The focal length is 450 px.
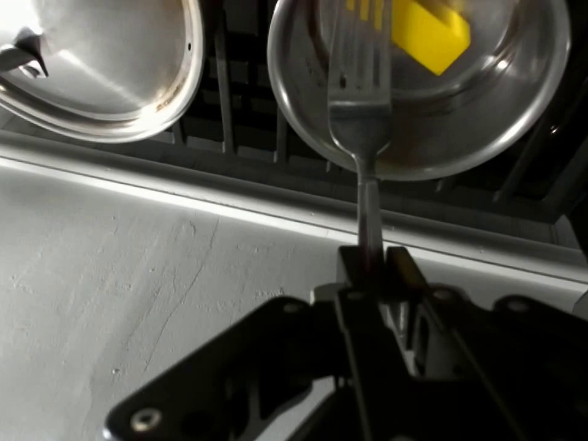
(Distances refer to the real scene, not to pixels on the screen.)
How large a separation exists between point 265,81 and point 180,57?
0.468 ft

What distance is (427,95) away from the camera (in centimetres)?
32.0

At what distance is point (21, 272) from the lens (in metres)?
0.461

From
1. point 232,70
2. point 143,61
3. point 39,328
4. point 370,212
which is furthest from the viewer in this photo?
point 39,328

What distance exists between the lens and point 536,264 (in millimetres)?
482

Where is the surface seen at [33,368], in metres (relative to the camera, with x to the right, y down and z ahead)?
(-0.231, 0.132, 0.399)

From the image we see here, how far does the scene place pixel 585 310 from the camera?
337 mm

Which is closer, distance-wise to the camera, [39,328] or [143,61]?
[143,61]

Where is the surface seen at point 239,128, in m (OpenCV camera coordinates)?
(-0.050, -0.085, 0.417)

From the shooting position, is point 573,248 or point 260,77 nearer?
point 260,77

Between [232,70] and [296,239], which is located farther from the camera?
[296,239]

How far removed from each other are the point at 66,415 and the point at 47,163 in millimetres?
311

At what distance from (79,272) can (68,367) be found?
0.337ft

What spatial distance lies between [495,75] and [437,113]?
4.3 cm

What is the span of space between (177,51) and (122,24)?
3.0 cm

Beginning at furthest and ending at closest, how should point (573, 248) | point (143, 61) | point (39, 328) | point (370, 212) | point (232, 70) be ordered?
point (573, 248) > point (39, 328) > point (232, 70) > point (143, 61) > point (370, 212)

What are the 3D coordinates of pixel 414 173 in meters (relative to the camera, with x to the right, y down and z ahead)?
(0.081, -0.031, 0.301)

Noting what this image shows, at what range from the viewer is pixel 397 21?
0.903 feet

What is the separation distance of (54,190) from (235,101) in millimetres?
280

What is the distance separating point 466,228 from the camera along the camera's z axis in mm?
507

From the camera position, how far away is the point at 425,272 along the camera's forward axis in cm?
48.7

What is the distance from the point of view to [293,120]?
284 mm

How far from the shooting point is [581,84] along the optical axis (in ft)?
1.065
